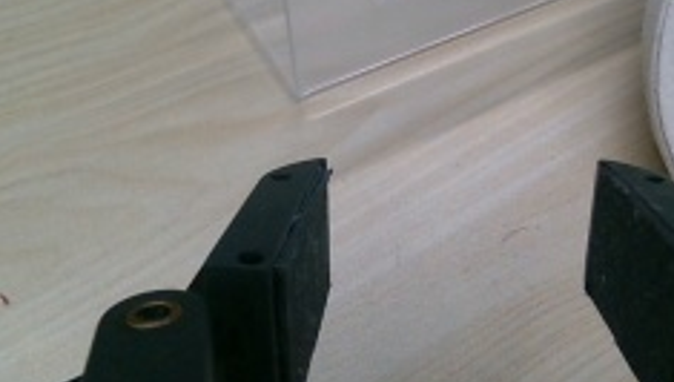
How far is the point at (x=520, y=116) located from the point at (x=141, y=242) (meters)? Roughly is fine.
~0.11 m
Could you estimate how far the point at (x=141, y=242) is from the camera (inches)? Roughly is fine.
~7 in
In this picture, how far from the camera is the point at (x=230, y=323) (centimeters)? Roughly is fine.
~8 cm
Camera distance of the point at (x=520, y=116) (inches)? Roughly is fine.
~7 in
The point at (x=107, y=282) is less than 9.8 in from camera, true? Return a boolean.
true
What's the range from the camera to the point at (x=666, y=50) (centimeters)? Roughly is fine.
~16 cm
